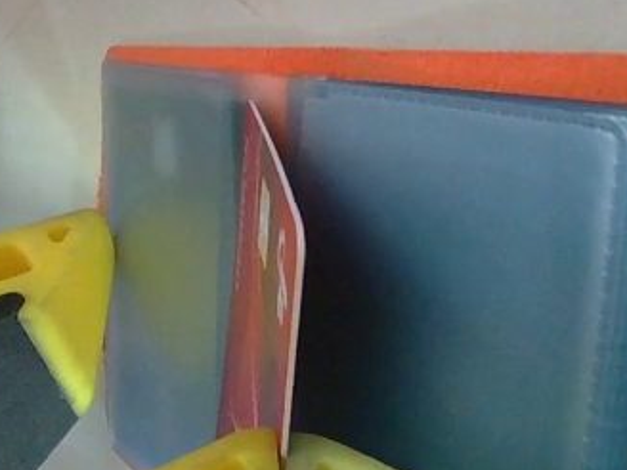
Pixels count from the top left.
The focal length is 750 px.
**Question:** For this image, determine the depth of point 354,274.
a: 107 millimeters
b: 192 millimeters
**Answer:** a: 107 millimeters

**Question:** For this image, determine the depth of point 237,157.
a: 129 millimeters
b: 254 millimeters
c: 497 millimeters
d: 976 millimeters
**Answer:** a: 129 millimeters

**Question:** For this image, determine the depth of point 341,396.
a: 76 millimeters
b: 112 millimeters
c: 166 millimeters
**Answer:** b: 112 millimeters

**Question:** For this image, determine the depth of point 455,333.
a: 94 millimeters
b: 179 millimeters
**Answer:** a: 94 millimeters

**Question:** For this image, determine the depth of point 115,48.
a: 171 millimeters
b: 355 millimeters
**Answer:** a: 171 millimeters

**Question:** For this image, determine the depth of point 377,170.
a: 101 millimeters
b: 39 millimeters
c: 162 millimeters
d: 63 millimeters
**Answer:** a: 101 millimeters

